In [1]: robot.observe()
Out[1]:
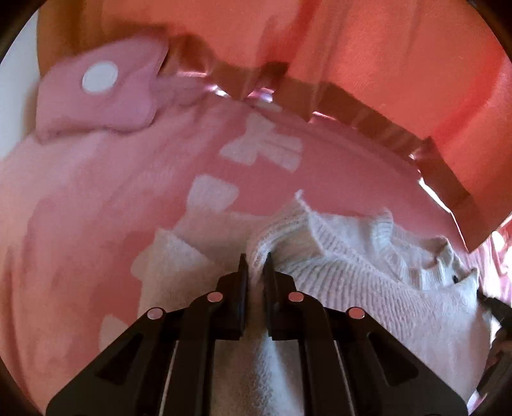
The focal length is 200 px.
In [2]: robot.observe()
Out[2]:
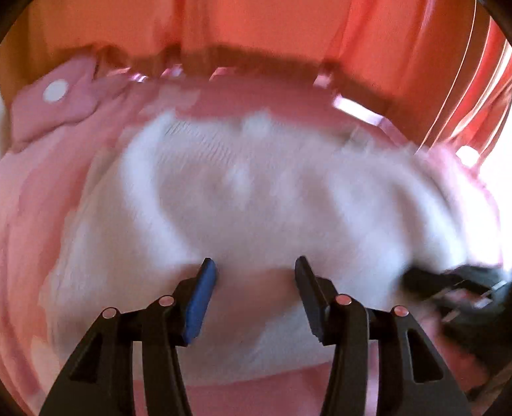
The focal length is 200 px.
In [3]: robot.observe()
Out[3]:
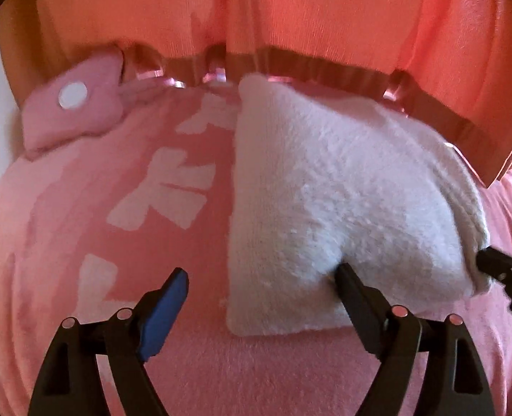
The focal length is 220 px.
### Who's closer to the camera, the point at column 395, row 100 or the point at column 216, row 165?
the point at column 216, row 165

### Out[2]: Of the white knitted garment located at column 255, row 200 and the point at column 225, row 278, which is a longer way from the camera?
the white knitted garment located at column 255, row 200

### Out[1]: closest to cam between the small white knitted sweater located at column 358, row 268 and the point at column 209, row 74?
the small white knitted sweater located at column 358, row 268

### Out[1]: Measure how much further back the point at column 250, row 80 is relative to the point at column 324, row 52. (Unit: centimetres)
roughly 6.6 centimetres

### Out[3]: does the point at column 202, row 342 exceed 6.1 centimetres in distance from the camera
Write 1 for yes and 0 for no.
1

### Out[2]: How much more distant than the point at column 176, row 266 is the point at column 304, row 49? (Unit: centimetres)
roughly 18.8 centimetres

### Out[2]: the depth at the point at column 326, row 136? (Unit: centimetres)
roughly 28.4 centimetres

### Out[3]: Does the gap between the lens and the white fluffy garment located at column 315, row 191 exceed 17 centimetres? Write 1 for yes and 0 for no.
0

